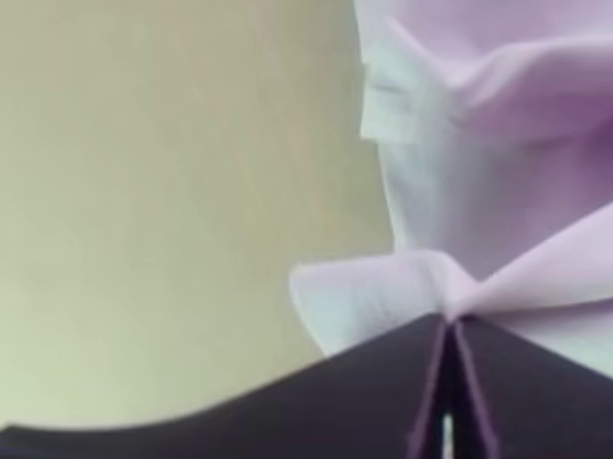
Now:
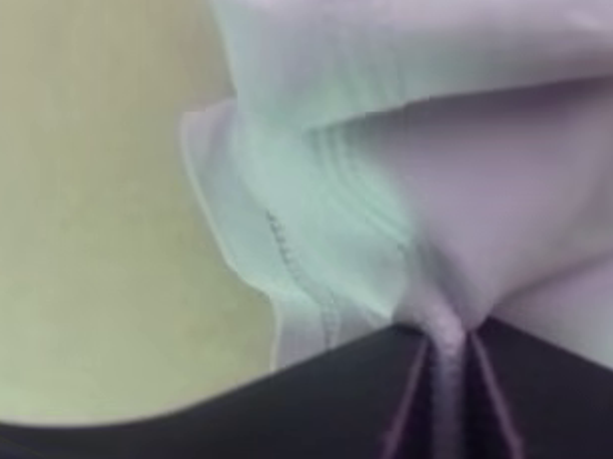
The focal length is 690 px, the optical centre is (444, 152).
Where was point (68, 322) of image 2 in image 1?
out of view
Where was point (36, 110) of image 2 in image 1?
out of view
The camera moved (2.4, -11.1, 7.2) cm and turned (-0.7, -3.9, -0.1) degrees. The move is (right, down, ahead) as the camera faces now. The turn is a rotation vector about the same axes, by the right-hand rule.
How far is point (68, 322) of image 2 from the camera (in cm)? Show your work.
Same point in image 1: out of view, so can't triangulate
Depth ~ 14.8 cm
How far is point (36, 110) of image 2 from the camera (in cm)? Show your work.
Same point in image 1: out of view, so can't triangulate
Depth ~ 14.3 cm
